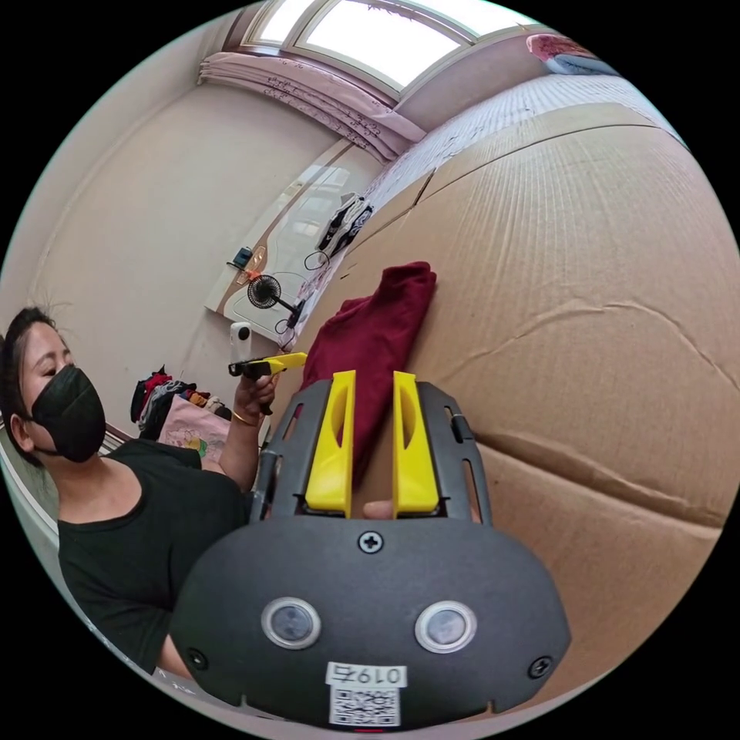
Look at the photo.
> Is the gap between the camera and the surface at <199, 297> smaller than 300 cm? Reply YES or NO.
YES
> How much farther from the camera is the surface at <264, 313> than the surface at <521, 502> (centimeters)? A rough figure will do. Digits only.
150
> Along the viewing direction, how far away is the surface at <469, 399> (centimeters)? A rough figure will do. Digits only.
19
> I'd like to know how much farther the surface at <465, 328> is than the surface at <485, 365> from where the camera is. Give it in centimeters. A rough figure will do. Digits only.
4
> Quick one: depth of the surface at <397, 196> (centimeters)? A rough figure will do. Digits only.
84
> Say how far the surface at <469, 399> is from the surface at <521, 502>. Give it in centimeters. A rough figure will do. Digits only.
10
